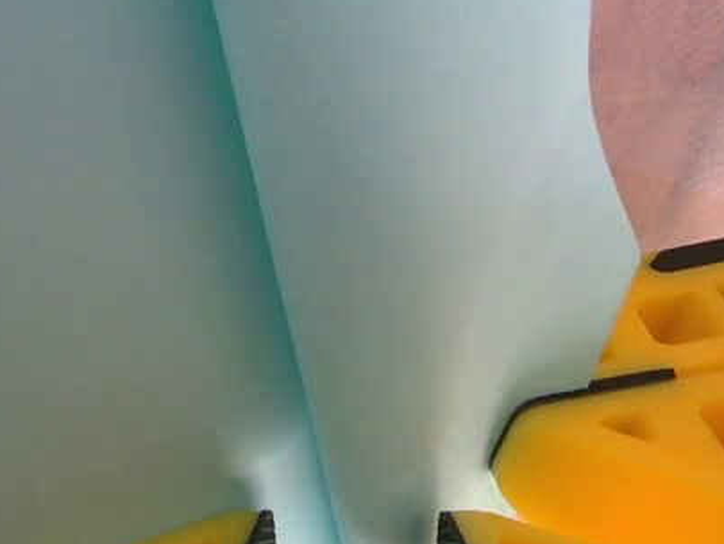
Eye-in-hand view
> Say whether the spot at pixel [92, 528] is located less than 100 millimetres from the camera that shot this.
Yep.
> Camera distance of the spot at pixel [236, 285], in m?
I'd say 0.075 metres.
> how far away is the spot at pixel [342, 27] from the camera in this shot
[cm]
Approximately 6.6 centimetres.
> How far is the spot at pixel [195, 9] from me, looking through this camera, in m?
About 0.059 metres.
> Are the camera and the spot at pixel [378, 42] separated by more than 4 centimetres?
Yep.
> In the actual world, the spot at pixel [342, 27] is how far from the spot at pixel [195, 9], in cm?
approx 1.4 centimetres
